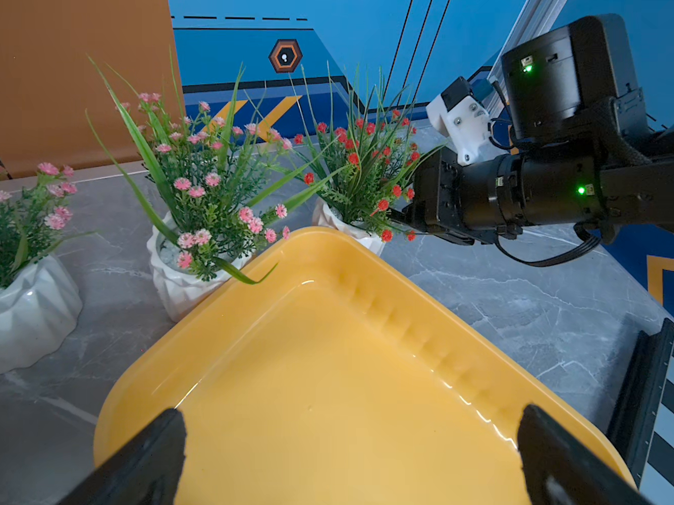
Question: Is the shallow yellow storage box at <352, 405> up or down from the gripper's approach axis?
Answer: Down.

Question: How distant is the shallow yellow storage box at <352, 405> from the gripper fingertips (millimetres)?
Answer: About 247 mm.

